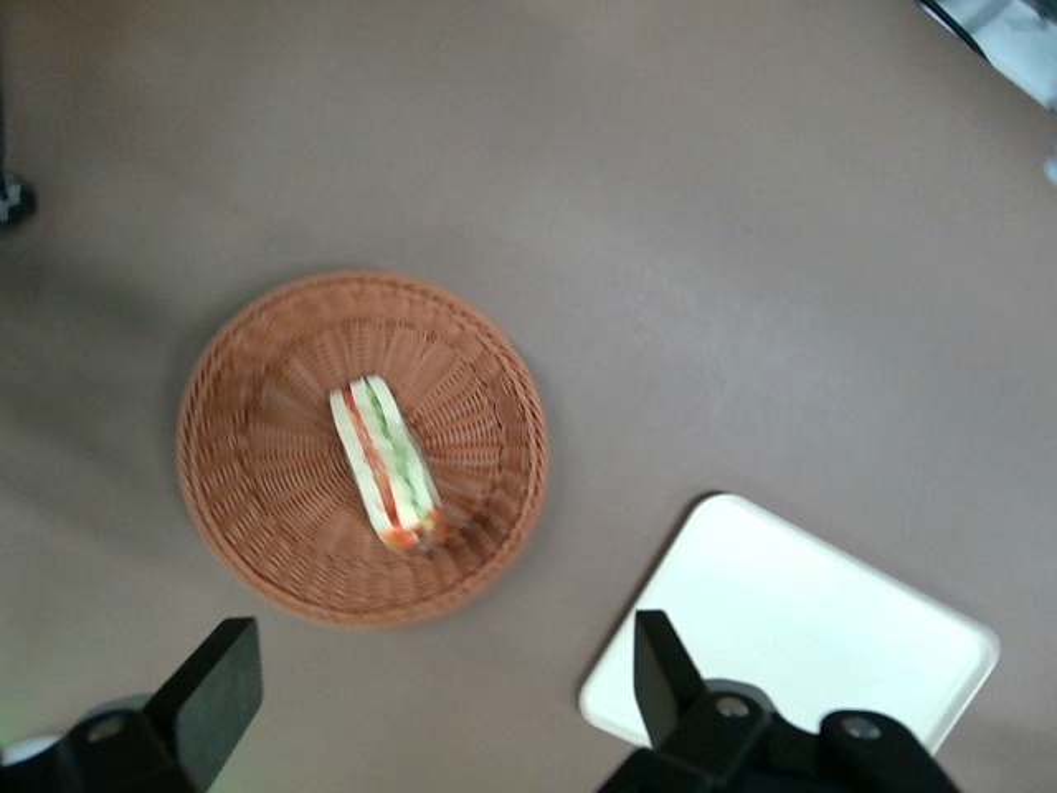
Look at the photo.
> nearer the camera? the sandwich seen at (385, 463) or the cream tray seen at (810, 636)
Closer: the sandwich
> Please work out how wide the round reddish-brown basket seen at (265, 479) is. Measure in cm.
It measures about 29.2 centimeters.
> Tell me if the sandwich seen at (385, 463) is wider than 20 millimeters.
yes
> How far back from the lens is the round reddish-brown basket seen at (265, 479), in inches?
It's roughly 21.6 inches from the lens.
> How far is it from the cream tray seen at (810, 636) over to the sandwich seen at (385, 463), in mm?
Around 460 millimeters, point to point.
